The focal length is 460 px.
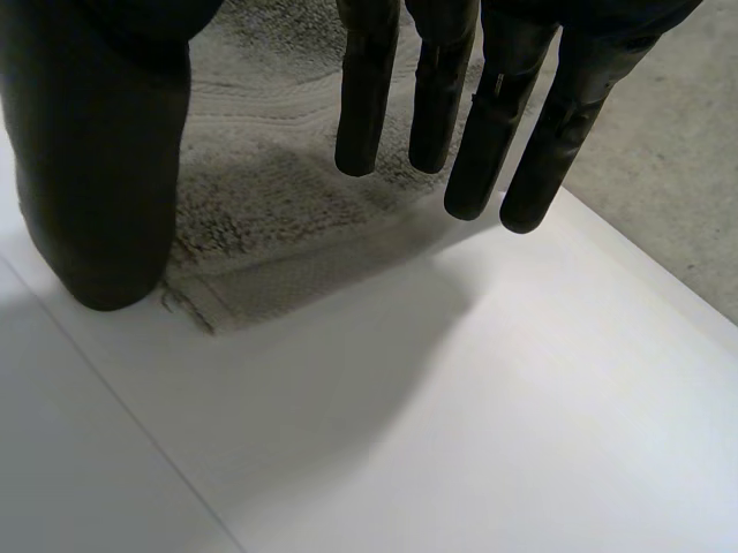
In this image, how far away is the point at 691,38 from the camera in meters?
0.44

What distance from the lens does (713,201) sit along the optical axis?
469mm

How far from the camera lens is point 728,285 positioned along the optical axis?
0.48 metres

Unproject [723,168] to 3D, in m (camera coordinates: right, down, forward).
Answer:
(0.365, -0.106, 0.458)

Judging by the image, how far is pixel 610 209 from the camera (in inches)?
20.36

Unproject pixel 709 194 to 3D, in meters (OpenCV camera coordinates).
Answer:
(0.359, -0.082, 0.468)

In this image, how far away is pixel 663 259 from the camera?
1.651 feet

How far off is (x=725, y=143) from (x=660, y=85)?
86mm

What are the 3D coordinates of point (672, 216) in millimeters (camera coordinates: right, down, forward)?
(335, -62, 490)

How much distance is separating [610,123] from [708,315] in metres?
0.22

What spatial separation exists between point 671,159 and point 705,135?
0.114ft

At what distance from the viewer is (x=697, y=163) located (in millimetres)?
467

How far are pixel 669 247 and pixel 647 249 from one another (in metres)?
0.02

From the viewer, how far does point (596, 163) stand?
512 mm

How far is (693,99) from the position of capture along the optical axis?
0.46 metres

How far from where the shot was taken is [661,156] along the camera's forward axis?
0.48 meters
